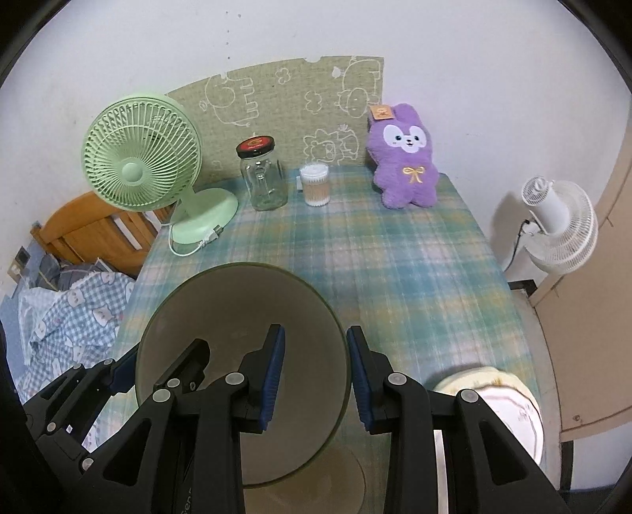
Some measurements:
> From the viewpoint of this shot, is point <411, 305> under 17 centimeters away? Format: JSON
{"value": false}
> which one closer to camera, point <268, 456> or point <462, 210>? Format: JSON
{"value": "point <268, 456>"}
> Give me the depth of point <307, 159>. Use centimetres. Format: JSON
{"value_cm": 53.0}
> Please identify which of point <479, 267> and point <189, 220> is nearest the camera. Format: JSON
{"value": "point <479, 267>"}
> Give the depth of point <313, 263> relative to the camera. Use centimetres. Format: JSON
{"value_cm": 38.9}
